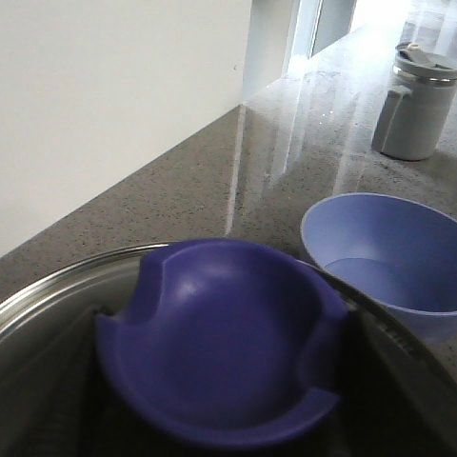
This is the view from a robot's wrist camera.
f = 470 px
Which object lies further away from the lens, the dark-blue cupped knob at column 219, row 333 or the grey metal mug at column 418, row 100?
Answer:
It's the grey metal mug.
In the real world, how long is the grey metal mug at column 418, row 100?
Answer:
About 0.144 meters, I think.
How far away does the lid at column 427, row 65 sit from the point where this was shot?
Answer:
0.593 meters from the camera.
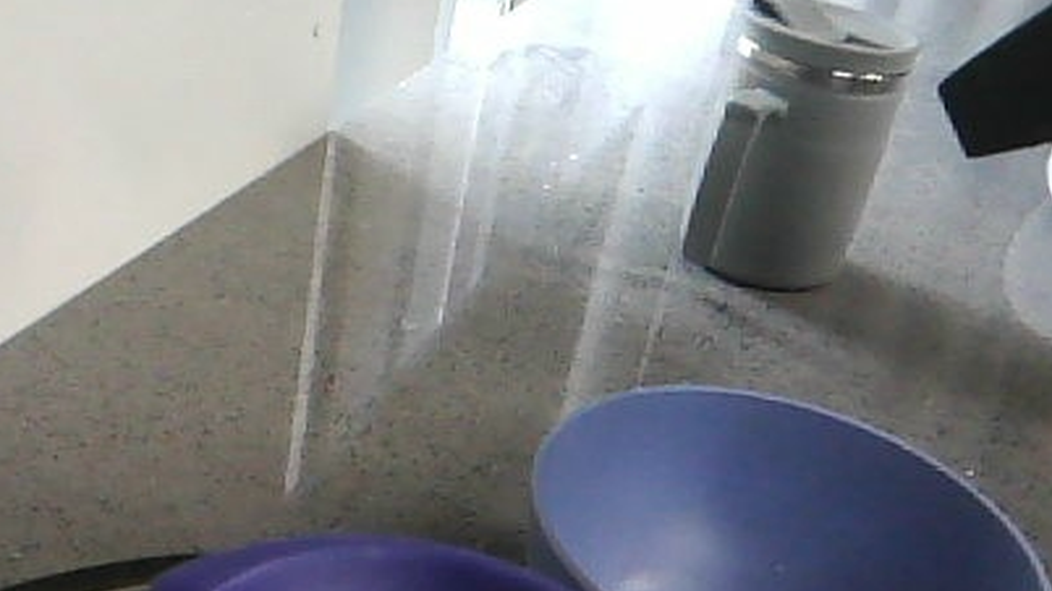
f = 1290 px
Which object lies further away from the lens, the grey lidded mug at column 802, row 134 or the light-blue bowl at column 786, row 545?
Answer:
It's the grey lidded mug.
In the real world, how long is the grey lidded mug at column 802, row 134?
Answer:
About 0.143 meters, I think.
